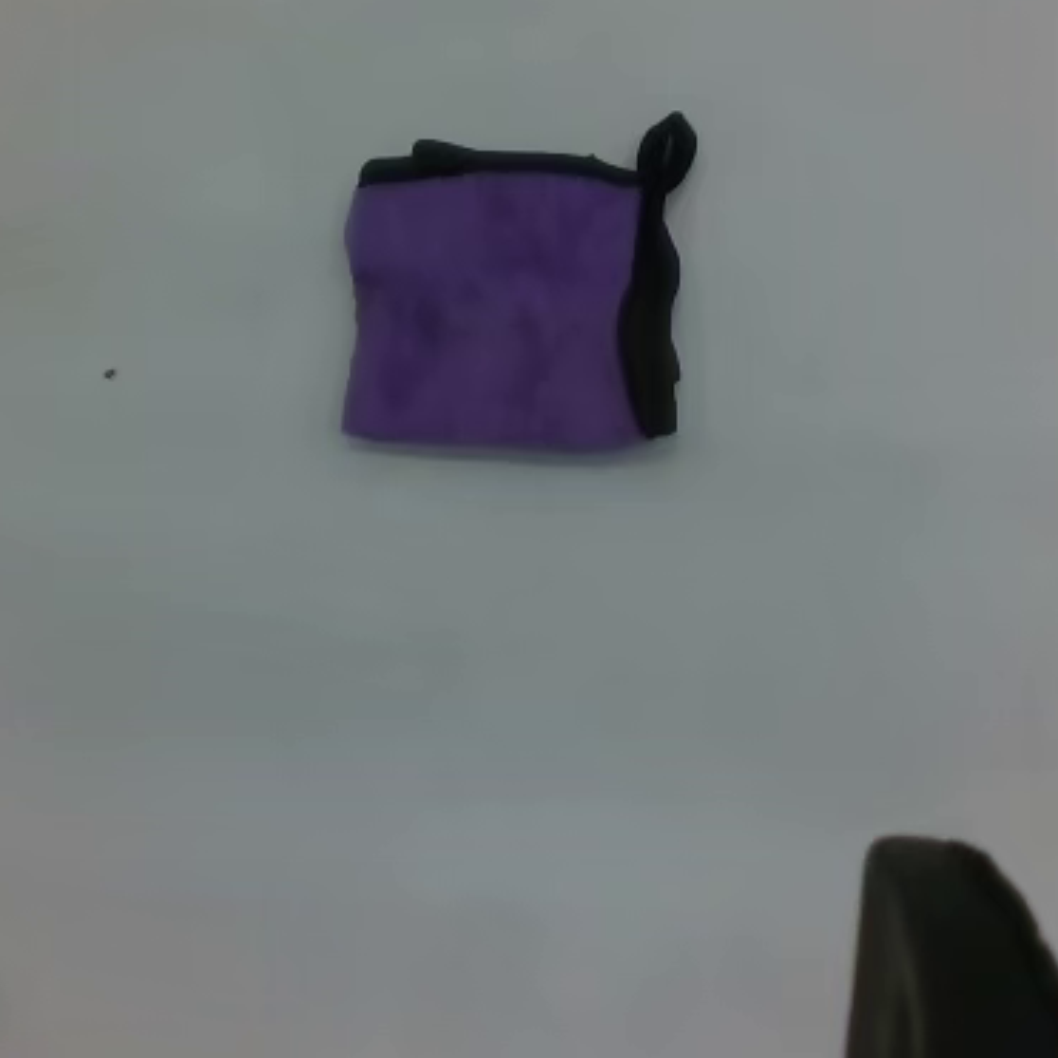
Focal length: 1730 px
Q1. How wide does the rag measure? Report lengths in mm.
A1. 111 millimeters

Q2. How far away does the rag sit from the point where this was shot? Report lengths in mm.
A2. 583 millimeters

